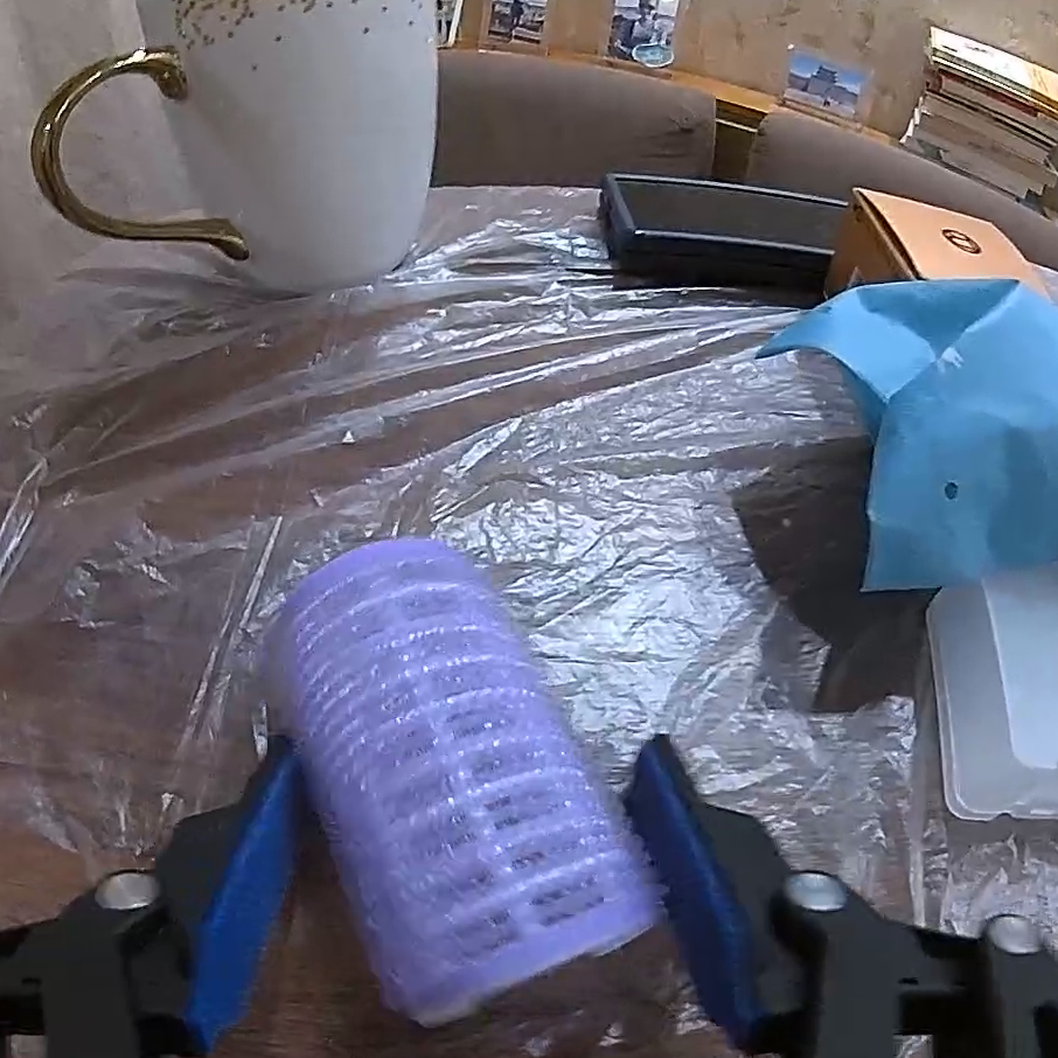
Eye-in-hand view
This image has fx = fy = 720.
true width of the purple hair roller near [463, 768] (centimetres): 4
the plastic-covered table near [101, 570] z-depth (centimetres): 15
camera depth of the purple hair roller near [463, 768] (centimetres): 10
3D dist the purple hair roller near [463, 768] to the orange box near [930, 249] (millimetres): 186
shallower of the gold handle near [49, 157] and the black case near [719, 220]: gold handle
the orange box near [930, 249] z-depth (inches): 6
